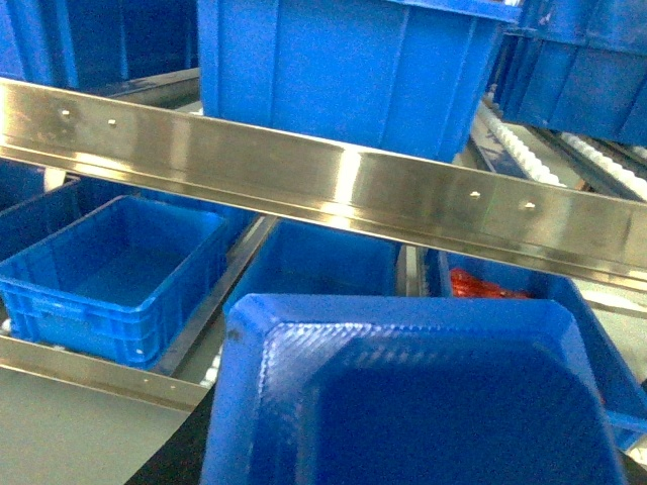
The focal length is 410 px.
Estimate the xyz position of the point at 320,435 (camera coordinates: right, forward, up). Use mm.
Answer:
(-2, 60, -28)

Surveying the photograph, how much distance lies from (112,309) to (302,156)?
0.50 m

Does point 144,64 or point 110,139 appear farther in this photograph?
point 144,64

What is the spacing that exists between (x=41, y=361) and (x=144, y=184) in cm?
57.9

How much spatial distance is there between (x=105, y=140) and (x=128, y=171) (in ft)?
0.13

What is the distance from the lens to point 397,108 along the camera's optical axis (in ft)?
1.47

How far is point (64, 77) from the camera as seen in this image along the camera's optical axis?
47.4cm

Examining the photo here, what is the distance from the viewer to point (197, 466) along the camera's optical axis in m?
0.07

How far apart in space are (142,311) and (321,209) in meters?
0.45

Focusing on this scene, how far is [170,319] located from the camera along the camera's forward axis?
33.34 inches

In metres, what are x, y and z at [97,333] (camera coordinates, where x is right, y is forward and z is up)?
(-0.449, 0.763, -0.160)

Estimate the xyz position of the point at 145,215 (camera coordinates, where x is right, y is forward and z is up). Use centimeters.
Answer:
(-51.5, 110.0, 9.5)

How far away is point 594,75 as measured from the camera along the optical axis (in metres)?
0.77

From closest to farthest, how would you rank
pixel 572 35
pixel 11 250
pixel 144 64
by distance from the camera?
pixel 144 64, pixel 572 35, pixel 11 250

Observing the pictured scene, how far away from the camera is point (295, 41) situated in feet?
1.40

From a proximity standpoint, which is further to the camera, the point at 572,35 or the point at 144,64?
the point at 572,35

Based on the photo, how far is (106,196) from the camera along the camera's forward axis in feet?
4.09

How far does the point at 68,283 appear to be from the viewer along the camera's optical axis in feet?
3.10

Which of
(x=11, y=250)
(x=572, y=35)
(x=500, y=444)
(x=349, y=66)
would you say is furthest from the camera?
(x=11, y=250)

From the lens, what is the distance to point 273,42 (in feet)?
1.40

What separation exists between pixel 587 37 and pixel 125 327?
3.318ft

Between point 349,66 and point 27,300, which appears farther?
point 27,300

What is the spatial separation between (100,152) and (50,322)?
1.601ft
